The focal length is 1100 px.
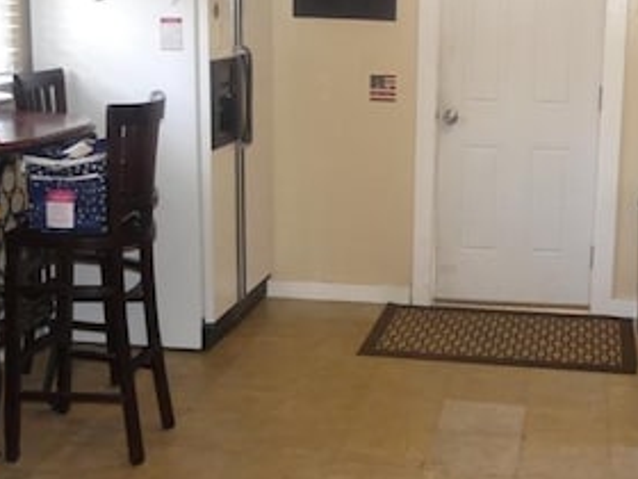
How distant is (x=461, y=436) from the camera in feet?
12.8

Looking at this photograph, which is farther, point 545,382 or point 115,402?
point 545,382

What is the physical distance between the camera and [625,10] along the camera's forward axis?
4906mm

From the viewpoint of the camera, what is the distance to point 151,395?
4292mm

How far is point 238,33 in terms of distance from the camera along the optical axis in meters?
4.82

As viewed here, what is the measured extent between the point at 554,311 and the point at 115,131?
8.70 feet

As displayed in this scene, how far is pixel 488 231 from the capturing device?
5358 millimetres

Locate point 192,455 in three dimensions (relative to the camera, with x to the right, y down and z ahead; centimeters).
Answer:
(-42, 72, 375)

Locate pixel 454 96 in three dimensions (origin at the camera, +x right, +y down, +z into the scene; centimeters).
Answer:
(65, -68, 522)

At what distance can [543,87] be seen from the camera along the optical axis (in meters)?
5.13

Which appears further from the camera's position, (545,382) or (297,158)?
(297,158)

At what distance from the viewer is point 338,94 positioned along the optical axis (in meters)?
5.30

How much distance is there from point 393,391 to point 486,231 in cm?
132

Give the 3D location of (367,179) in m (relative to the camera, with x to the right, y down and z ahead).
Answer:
(0.24, -0.30, 5.37)

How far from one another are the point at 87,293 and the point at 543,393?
5.92ft

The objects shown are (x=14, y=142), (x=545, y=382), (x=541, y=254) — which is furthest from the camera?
(x=541, y=254)

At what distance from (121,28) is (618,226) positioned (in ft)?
7.99

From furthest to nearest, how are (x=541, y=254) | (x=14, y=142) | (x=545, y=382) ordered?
(x=541, y=254) > (x=545, y=382) > (x=14, y=142)

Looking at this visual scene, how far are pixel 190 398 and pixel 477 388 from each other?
43.9 inches

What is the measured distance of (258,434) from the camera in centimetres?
391

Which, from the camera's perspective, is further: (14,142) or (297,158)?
(297,158)

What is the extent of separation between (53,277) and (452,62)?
208cm

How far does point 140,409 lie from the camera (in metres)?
4.12
